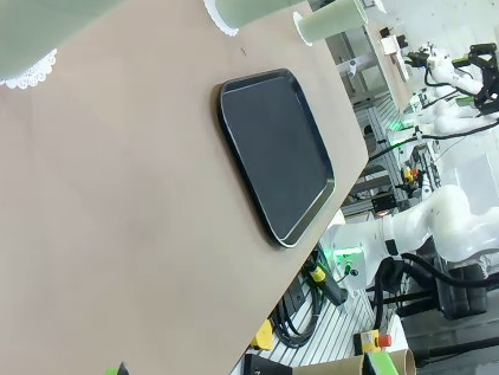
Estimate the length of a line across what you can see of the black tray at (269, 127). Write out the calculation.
Real size ~ 26.1 cm
Edge pixels: (248, 77), (310, 221)
Apparent size = sqrt((310 - 248)**2 + (221 - 77)**2) = 157 px
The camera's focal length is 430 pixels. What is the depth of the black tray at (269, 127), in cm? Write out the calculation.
Distance = focal length * real size / apparent size = 430 * 26.1 / 157 = 71.5 cm
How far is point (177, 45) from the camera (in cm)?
52.7
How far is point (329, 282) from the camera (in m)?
1.02
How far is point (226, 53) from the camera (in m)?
0.63
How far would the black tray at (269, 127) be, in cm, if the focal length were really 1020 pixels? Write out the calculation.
Distance = focal length * real size / apparent size = 1020 * 26.1 / 157 = 169.6 cm
